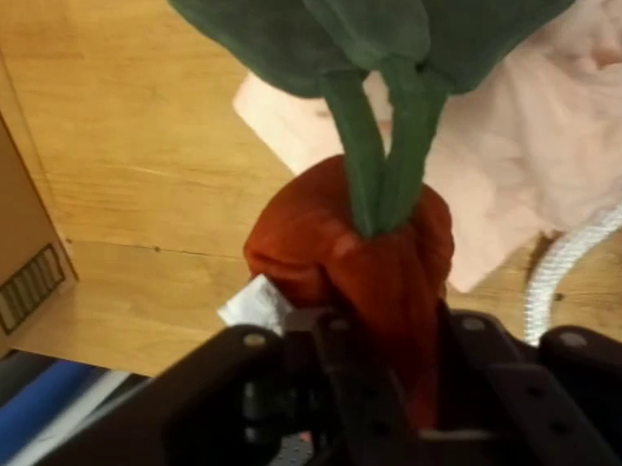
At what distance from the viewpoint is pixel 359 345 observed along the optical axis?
0.407 ft

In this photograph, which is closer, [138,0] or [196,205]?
[138,0]

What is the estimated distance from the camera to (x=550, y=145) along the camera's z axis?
0.26 meters

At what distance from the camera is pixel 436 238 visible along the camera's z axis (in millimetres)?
148

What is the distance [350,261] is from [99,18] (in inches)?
12.36

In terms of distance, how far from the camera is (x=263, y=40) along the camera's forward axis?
142 mm

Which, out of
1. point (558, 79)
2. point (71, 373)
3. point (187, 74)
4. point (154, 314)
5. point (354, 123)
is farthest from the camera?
point (71, 373)

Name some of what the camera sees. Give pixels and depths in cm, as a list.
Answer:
- orange-red plush toy (342,247): 13.8 cm

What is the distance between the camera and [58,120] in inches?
16.82

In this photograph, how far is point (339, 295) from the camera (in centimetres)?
14.1

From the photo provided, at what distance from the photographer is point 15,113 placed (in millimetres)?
437

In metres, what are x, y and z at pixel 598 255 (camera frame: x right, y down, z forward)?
(0.167, 0.013, 0.366)

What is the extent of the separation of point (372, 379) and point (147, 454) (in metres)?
0.04

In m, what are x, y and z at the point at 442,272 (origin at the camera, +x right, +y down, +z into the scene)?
(0.032, 0.010, 0.149)

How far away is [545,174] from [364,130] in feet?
0.53

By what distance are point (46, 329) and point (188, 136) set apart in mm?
287

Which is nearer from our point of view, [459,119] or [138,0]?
[459,119]

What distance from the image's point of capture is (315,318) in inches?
5.30
